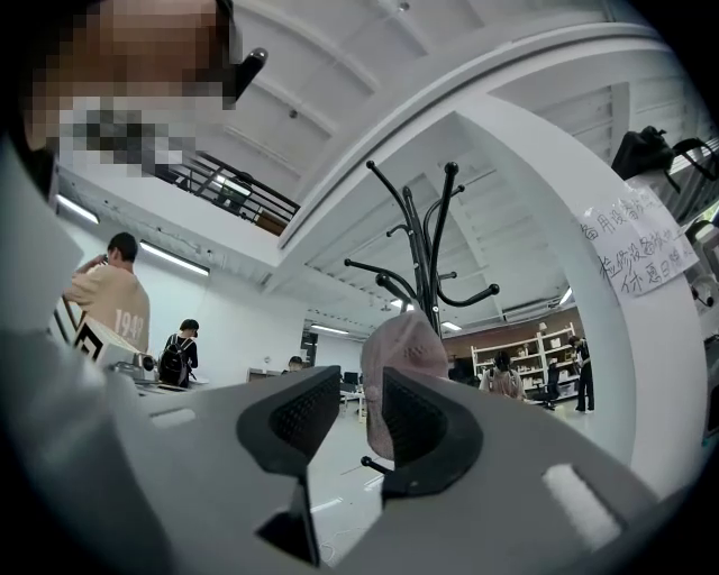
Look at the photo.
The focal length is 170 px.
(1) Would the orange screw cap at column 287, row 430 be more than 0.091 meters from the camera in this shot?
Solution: not in the image
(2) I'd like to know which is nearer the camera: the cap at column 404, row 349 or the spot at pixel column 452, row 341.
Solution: cap at column 404, row 349
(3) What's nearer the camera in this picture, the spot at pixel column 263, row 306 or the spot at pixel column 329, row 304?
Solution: spot at pixel column 263, row 306
